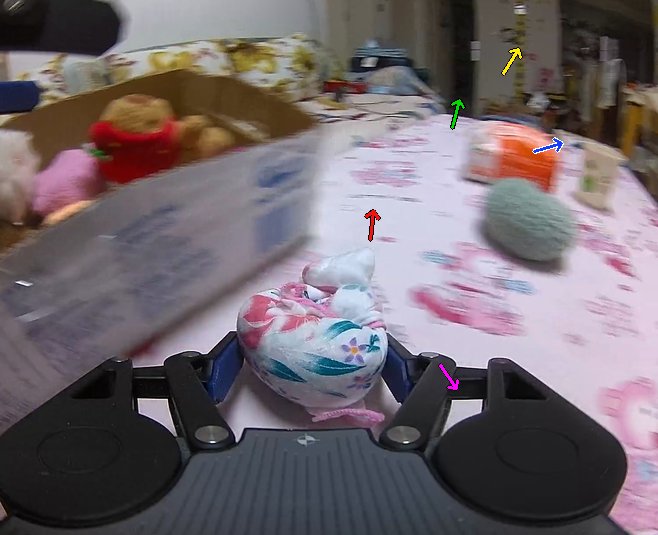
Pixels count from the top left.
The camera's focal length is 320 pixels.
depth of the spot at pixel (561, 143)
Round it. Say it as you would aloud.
fifty-eight centimetres
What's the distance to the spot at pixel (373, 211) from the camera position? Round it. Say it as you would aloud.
twenty-six centimetres
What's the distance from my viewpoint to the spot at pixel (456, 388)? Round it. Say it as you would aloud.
eight centimetres
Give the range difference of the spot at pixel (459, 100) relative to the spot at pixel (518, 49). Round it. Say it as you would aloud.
one hundred thirty-eight centimetres
